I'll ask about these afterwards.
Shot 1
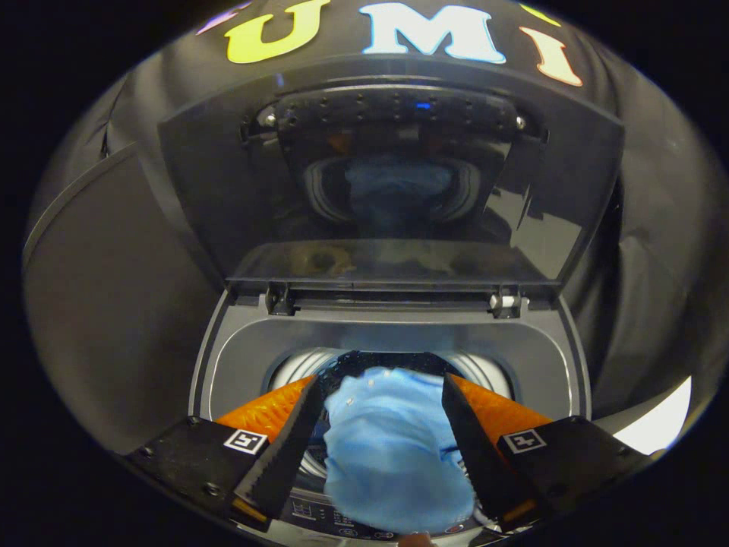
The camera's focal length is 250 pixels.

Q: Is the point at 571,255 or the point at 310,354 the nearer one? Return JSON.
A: {"value": "point at 571,255"}
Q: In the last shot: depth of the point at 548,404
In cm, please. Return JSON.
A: {"value_cm": 15.5}
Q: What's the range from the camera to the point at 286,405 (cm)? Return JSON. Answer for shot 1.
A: {"value_cm": 10.0}
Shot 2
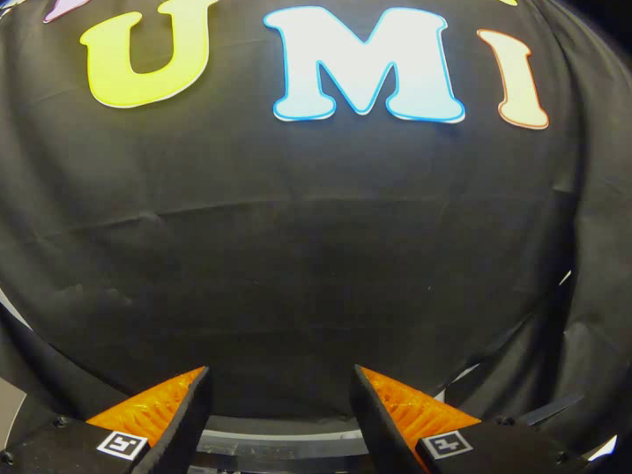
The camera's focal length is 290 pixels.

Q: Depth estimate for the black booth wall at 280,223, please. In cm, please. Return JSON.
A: {"value_cm": 56.8}
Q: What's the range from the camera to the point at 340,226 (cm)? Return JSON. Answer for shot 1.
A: {"value_cm": 18.6}
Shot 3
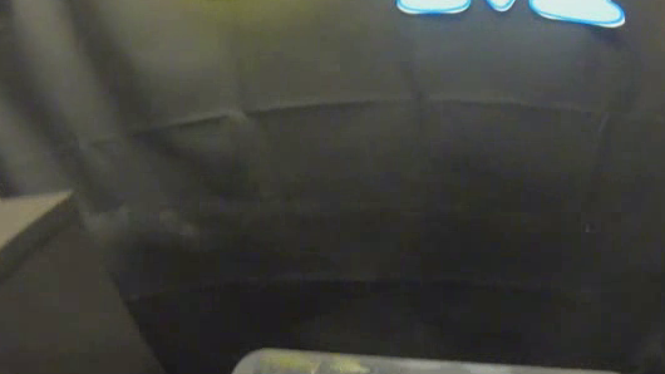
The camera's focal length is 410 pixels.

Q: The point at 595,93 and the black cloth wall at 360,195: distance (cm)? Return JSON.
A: {"value_cm": 44.2}
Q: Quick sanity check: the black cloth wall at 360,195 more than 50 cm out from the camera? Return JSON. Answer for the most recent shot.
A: {"value": true}
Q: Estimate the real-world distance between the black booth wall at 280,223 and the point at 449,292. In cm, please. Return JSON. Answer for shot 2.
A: {"value_cm": 45.1}
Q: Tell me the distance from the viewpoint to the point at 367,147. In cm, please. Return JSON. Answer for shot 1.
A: {"value_cm": 13.1}
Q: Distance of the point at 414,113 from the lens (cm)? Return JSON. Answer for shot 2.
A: {"value_cm": 46.6}
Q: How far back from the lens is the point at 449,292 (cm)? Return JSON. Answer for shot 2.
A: {"value_cm": 65.3}
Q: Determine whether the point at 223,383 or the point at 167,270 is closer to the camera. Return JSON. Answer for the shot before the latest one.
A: {"value": "point at 167,270"}
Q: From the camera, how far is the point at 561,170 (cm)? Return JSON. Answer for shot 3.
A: {"value_cm": 60.1}
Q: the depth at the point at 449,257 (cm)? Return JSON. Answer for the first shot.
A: {"value_cm": 19.4}
